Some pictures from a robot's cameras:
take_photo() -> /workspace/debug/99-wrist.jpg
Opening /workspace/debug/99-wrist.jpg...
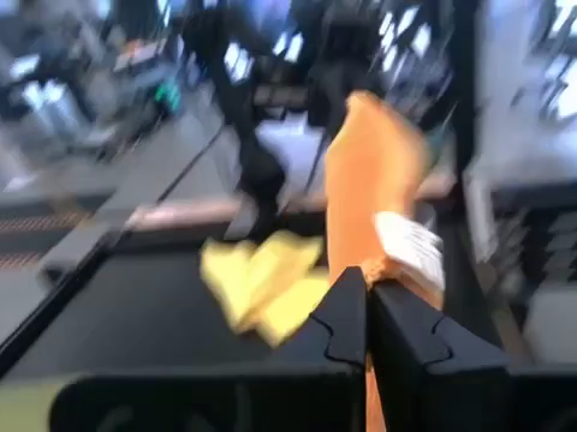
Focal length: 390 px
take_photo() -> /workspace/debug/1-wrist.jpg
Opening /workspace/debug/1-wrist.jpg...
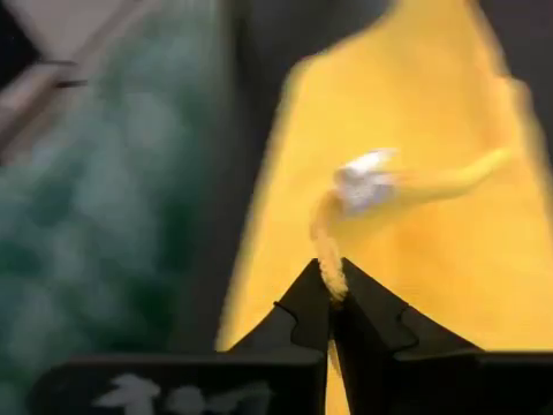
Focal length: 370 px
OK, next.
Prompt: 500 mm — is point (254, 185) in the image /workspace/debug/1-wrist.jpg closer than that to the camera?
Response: yes

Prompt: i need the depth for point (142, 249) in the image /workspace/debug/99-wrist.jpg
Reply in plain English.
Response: Measured from the camera, point (142, 249) in the image /workspace/debug/99-wrist.jpg is 826 mm away.

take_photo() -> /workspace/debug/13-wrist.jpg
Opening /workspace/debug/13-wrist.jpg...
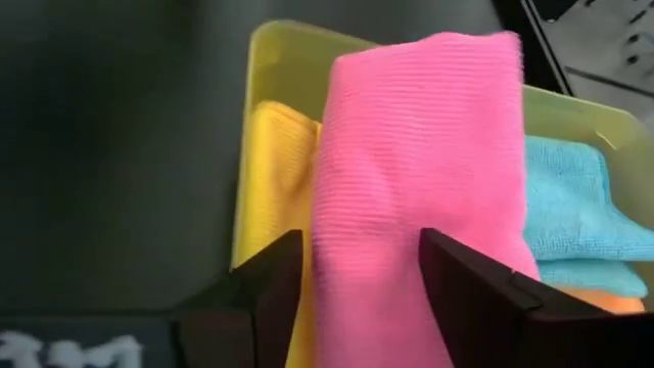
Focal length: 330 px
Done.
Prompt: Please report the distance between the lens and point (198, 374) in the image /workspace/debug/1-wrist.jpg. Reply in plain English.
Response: Point (198, 374) in the image /workspace/debug/1-wrist.jpg is at a depth of 36 mm.

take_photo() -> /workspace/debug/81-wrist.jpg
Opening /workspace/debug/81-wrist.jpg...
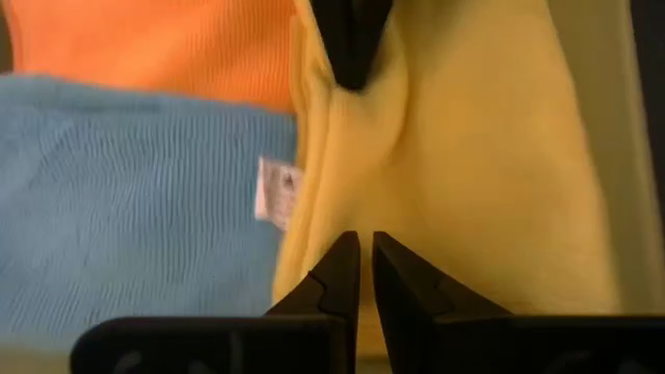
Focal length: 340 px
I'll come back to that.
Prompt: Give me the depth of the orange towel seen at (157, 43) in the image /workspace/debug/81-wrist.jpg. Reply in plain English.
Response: Measured from the camera, the orange towel seen at (157, 43) in the image /workspace/debug/81-wrist.jpg is 139 mm away.

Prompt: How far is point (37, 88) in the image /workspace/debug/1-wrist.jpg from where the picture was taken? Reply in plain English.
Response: Looking through the camera, point (37, 88) in the image /workspace/debug/1-wrist.jpg is about 2259 mm away.

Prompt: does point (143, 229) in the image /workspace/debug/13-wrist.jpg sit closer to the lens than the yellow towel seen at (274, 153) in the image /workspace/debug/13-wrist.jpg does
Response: no

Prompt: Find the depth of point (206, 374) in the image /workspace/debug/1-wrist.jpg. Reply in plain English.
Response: The distance from the camera to point (206, 374) in the image /workspace/debug/1-wrist.jpg is 36 mm.

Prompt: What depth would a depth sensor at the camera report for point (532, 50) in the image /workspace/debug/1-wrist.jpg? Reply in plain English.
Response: The distance from the camera to point (532, 50) in the image /workspace/debug/1-wrist.jpg is 330 mm.

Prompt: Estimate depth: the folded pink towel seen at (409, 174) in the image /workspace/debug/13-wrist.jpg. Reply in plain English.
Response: The camera is separated from the folded pink towel seen at (409, 174) in the image /workspace/debug/13-wrist.jpg by 112 mm.

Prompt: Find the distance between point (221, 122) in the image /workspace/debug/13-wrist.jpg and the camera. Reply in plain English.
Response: The depth at point (221, 122) in the image /workspace/debug/13-wrist.jpg is 188 mm.

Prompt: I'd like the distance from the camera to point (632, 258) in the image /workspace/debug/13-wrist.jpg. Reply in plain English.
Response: The camera is separated from point (632, 258) in the image /workspace/debug/13-wrist.jpg by 175 mm.

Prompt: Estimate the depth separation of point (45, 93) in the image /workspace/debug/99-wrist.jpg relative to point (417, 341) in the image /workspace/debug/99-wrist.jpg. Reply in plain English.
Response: Relative to point (417, 341) in the image /workspace/debug/99-wrist.jpg, point (45, 93) in the image /workspace/debug/99-wrist.jpg is further back by 4191 mm.

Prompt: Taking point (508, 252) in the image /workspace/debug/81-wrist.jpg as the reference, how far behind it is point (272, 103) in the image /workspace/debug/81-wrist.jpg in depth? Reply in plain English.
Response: Point (272, 103) in the image /workspace/debug/81-wrist.jpg is more remote from the camera than point (508, 252) in the image /workspace/debug/81-wrist.jpg by 23 mm.

